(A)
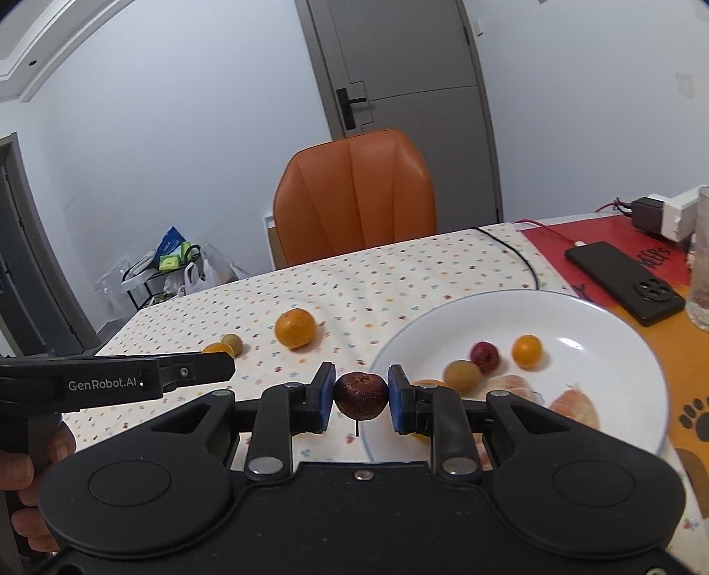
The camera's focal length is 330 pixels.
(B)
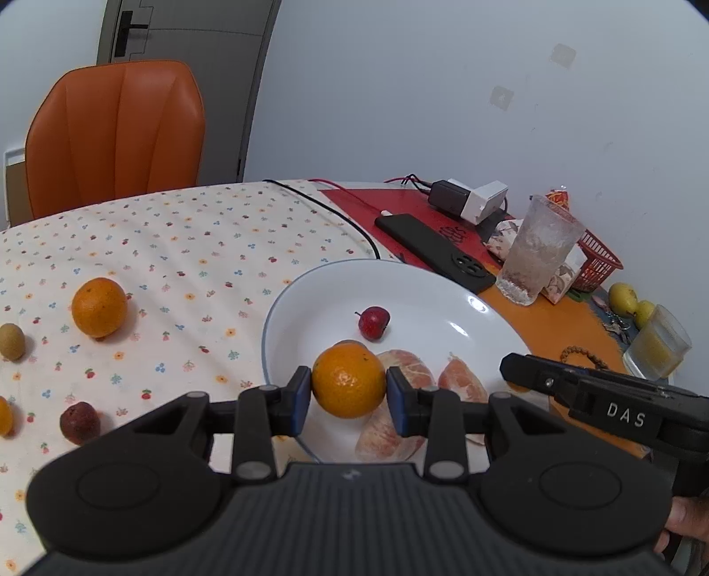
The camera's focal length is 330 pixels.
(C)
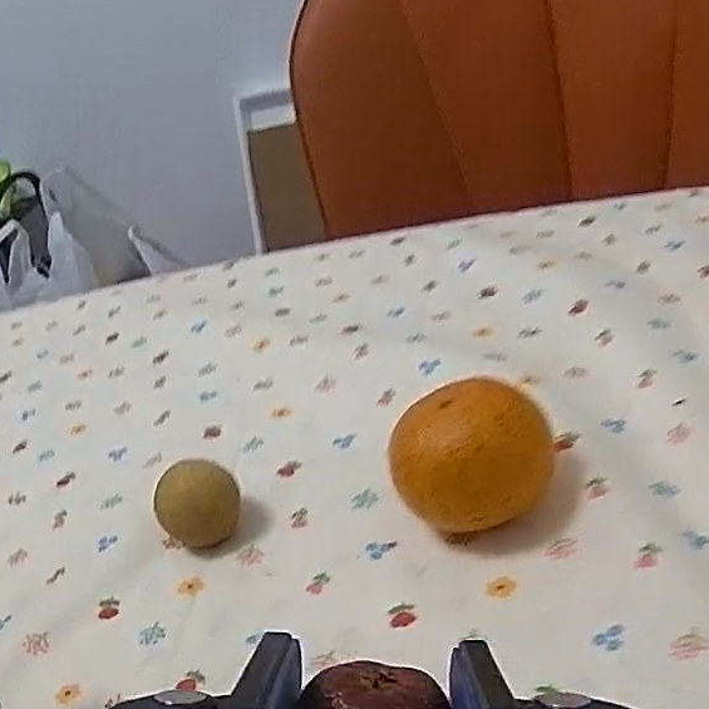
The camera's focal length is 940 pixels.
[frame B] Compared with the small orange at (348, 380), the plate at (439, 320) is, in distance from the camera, farther.
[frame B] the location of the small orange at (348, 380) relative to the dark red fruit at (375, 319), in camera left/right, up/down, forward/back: 0.019 m left, 0.019 m down and 0.107 m back
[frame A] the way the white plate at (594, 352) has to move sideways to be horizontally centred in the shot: left.
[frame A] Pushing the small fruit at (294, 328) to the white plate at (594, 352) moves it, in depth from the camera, closer
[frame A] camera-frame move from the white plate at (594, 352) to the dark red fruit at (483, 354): 0.088 m left, 0.000 m down and 0.026 m forward
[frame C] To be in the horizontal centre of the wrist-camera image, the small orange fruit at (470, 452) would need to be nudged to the left.
